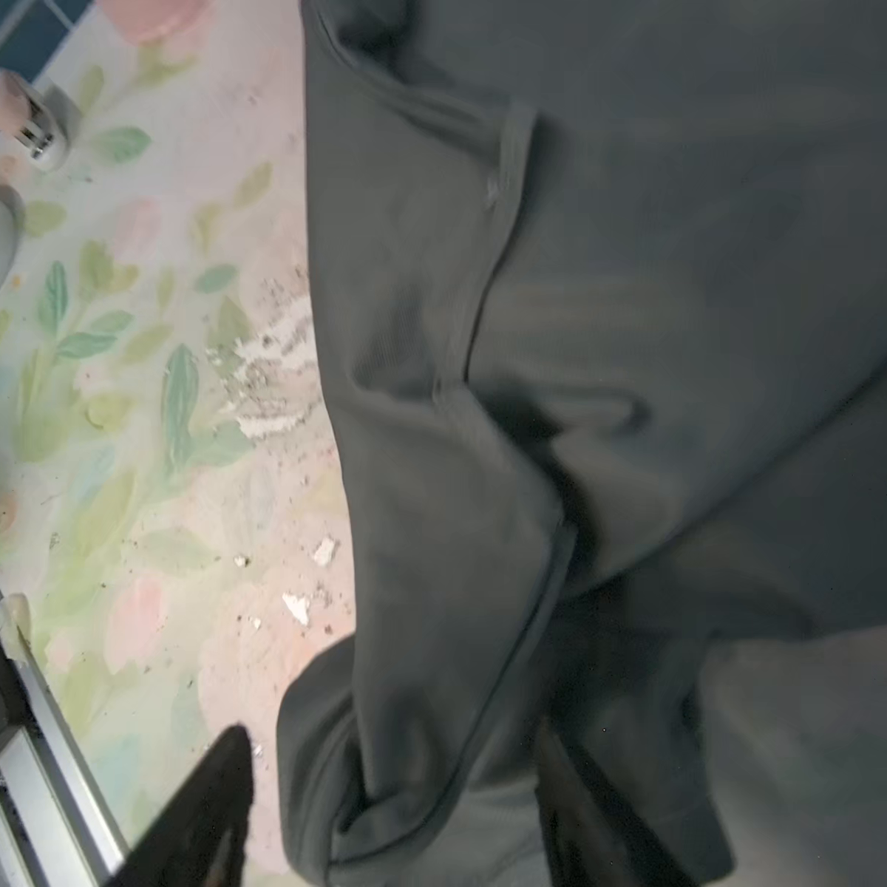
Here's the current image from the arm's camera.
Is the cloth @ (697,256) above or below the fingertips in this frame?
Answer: The cloth @ (697,256) appears above the fingertips in the frame.
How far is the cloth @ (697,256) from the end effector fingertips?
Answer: 190mm from the fingertips.
